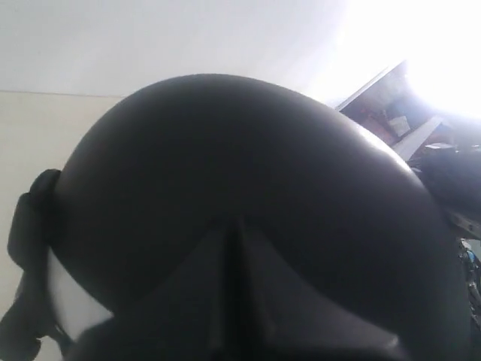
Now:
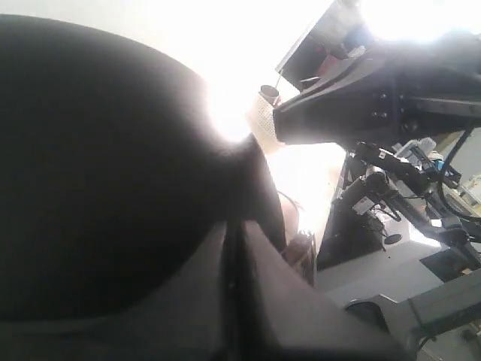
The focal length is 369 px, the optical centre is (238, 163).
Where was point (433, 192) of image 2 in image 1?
[471, 285]
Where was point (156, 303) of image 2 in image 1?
on the gripper
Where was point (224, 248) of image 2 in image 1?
on the gripper
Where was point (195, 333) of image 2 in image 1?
on the gripper
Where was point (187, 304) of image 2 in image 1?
on the gripper
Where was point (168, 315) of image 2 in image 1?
on the gripper
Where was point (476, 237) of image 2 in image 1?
out of view
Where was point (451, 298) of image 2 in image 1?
out of view
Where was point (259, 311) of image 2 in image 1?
on the gripper
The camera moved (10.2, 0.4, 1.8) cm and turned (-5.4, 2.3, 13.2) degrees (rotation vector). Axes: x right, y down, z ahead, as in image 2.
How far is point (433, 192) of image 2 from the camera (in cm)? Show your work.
In image 1: (471, 285)
Lens distortion: small
With the camera's turn undone = (471, 285) rotated by (5.4, -2.3, -13.2) degrees = (463, 194)
Parallax in x = 463 - 433 = 30 px
Pixels from centre = 463 - 238 = 225 px
Depth = (focal length * move right - pixels from centre * move ahead) / parallax = (369 * 10.2 - 225 * 1.8) / 30 = (3763.8 - 405) / 30 = 3358.8 / 30 = 112.0 cm
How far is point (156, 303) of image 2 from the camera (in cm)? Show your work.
In image 1: it moves with the camera, so can't triangulate
Estimated depth ~ 6.8 cm
